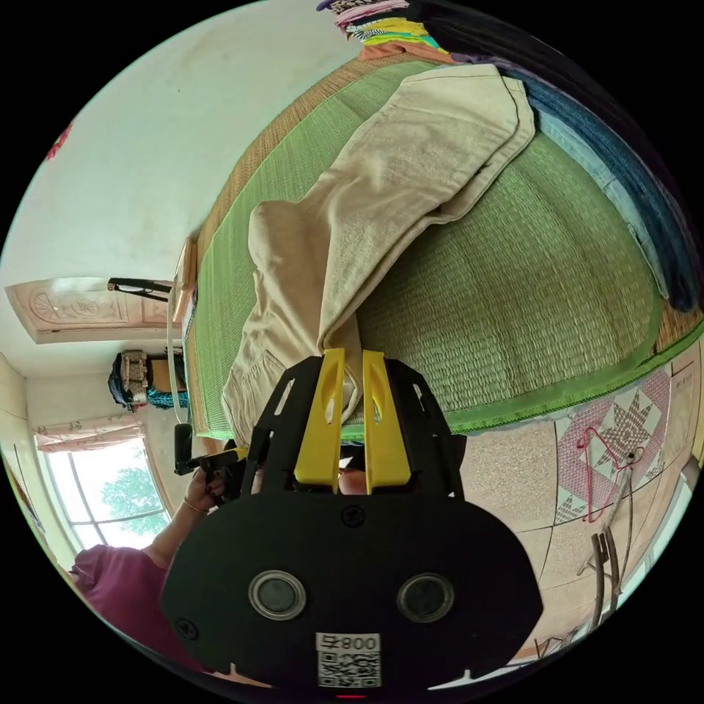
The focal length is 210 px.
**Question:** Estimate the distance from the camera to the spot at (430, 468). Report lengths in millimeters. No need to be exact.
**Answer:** 62 mm

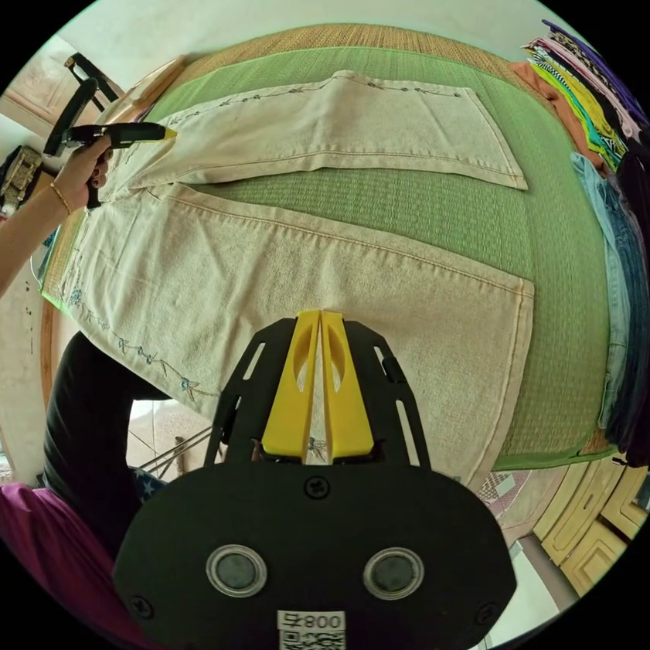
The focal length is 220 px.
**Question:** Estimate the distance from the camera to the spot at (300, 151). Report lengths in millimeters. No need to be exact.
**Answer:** 183 mm

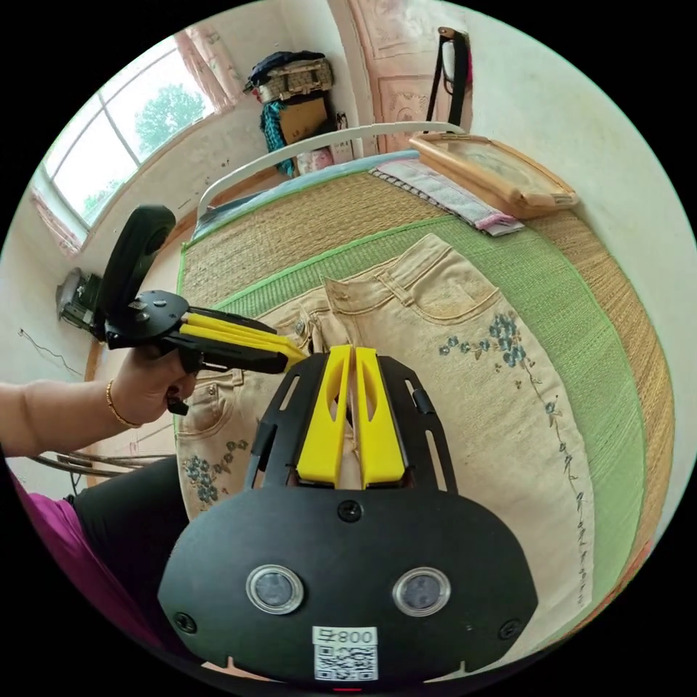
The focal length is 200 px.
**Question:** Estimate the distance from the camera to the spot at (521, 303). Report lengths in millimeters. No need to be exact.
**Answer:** 207 mm

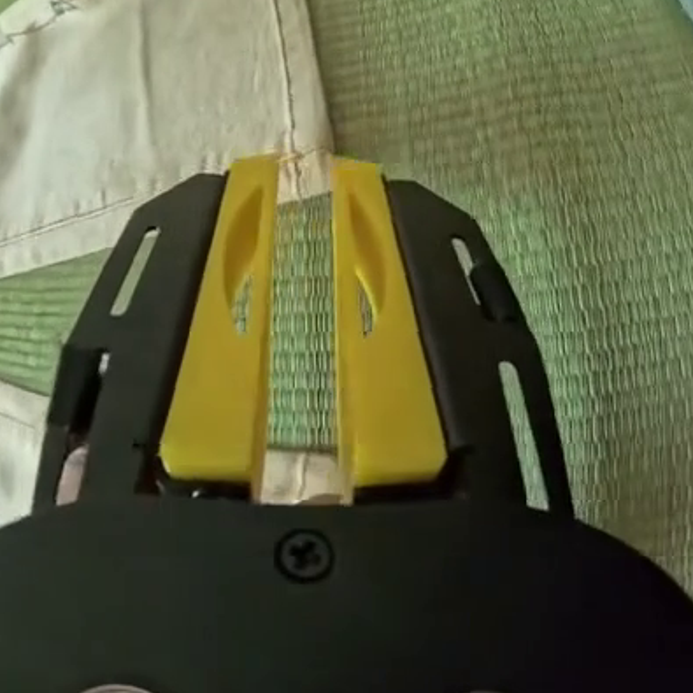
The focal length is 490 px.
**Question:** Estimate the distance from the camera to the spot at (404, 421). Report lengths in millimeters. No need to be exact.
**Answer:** 73 mm

